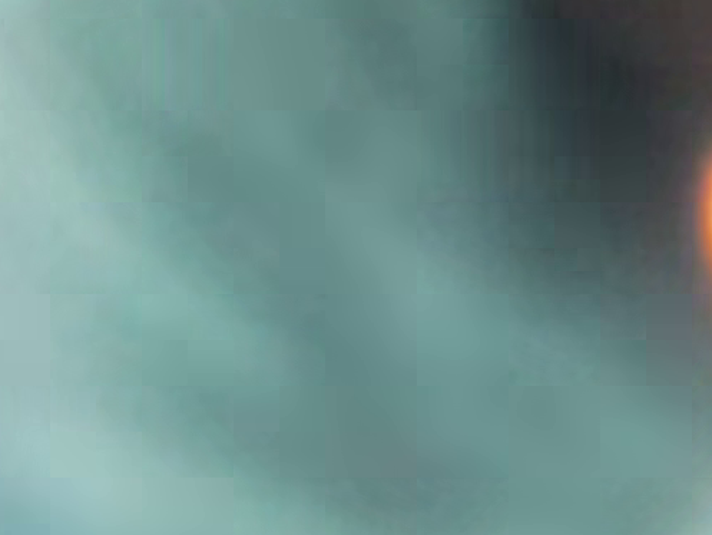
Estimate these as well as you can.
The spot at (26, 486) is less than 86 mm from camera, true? yes
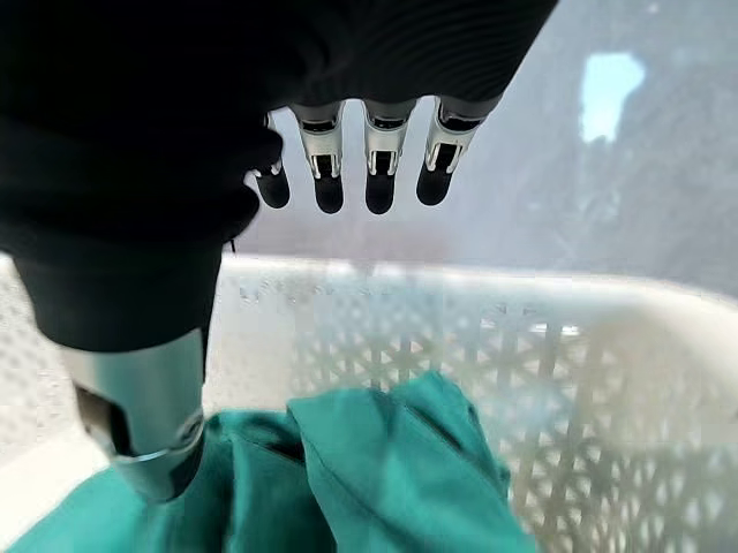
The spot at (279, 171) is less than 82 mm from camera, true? no
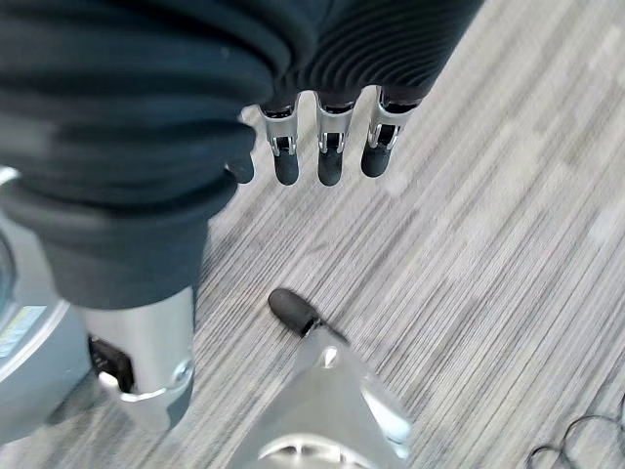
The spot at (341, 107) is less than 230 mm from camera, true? yes
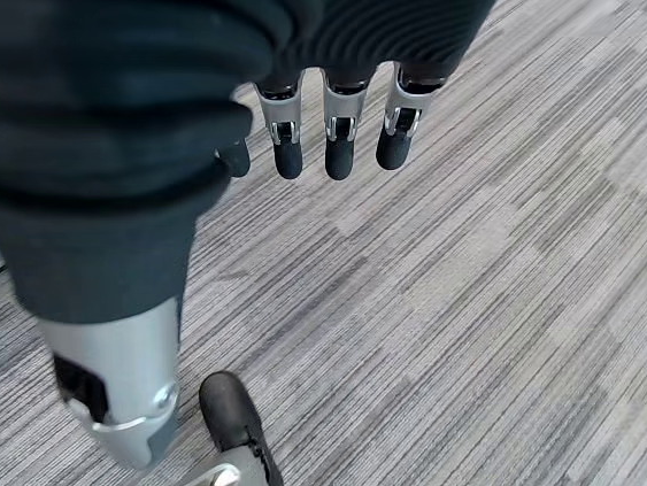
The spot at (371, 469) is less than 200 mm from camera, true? no
